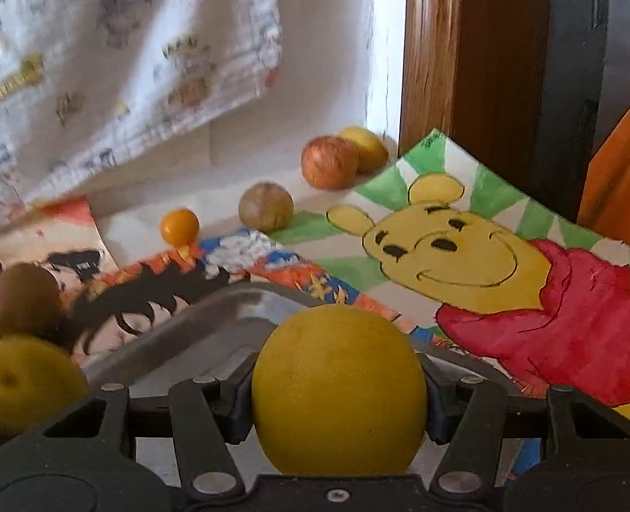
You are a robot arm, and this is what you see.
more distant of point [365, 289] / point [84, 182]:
point [84, 182]
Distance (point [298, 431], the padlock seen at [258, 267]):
not visible
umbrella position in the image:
not in view
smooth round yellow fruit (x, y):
[339, 388]
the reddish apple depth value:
17.1 in
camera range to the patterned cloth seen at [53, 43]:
11.0 in
